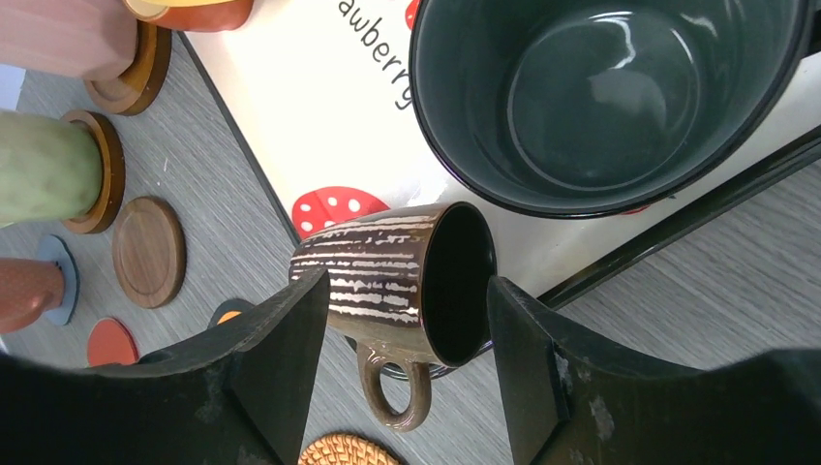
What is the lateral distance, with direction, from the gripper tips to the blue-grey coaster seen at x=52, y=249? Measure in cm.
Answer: Left 35.4 centimetres.
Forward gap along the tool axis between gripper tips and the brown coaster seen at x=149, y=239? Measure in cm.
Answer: 12.3 centimetres.
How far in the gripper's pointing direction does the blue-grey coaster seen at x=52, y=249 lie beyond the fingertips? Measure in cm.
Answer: 16.6 centimetres.
